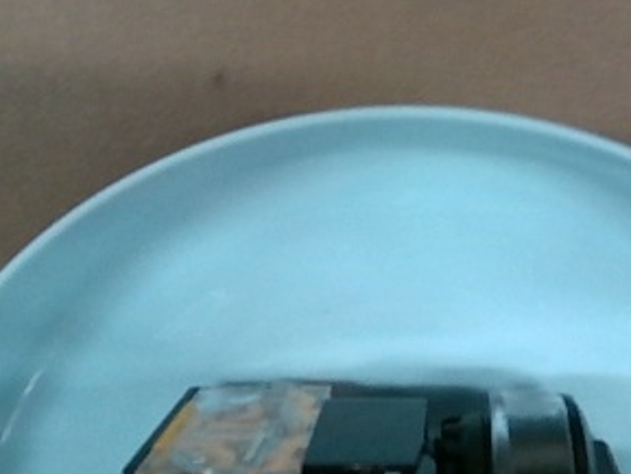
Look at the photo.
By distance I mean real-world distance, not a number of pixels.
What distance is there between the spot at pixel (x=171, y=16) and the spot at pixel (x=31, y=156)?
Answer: 3.7 centimeters
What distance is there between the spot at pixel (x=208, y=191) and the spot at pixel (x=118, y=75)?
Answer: 2.9 centimeters
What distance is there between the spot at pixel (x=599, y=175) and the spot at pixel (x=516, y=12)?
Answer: 3.2 centimeters
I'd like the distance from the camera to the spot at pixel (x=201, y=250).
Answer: 15.5 centimeters
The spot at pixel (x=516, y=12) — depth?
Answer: 14.2 centimeters
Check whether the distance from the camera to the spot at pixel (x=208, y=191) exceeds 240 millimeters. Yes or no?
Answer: No
